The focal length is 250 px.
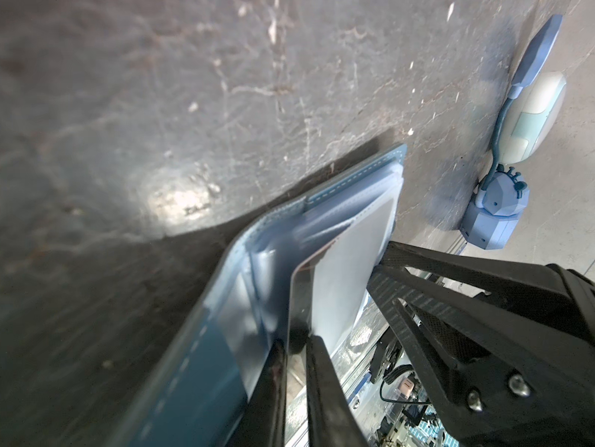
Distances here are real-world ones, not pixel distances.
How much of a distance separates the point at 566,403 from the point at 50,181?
150 millimetres

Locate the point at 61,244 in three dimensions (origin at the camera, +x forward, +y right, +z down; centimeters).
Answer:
(4.2, -3.9, 0.3)

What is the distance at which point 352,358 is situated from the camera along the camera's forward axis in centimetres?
21.9

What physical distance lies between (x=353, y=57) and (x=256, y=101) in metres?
0.037

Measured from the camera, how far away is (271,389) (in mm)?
73

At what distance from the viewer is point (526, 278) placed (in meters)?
0.118

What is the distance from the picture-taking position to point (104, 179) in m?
0.042

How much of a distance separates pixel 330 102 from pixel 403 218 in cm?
11.6

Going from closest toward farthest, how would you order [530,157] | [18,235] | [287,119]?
1. [18,235]
2. [287,119]
3. [530,157]

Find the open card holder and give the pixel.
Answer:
(189,379)

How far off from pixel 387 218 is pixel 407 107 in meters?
0.048

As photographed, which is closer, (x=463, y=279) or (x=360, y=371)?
(x=463, y=279)

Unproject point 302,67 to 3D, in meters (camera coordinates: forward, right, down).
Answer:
(0.061, 0.001, -0.037)

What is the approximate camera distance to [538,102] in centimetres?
25.2

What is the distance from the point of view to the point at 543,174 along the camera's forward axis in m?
0.433

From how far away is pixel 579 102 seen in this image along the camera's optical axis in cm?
38.1

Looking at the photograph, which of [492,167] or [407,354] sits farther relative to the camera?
[492,167]

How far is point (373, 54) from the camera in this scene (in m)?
0.079
